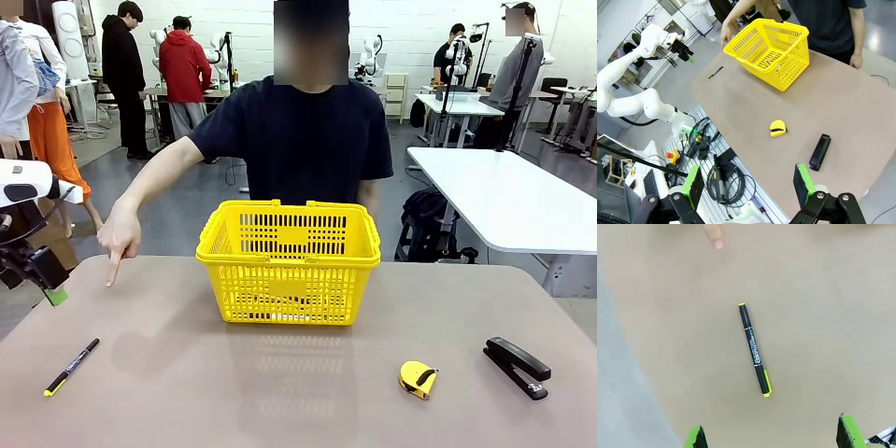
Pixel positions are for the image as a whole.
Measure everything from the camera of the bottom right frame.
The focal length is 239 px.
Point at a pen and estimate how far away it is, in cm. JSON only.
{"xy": [755, 349], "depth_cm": 32.3}
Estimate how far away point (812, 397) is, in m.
0.34
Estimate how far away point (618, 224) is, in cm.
30.9
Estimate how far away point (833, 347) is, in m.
0.32
